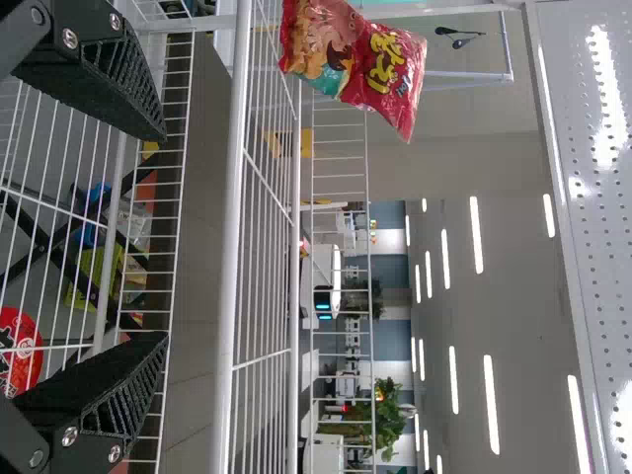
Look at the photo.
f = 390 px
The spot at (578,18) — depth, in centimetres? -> 55.8
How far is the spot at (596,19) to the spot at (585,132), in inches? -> 7.2
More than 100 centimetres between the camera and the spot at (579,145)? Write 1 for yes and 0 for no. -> 0
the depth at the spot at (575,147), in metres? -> 0.513
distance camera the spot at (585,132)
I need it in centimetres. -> 51.7
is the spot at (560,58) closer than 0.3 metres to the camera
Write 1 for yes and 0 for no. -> 0
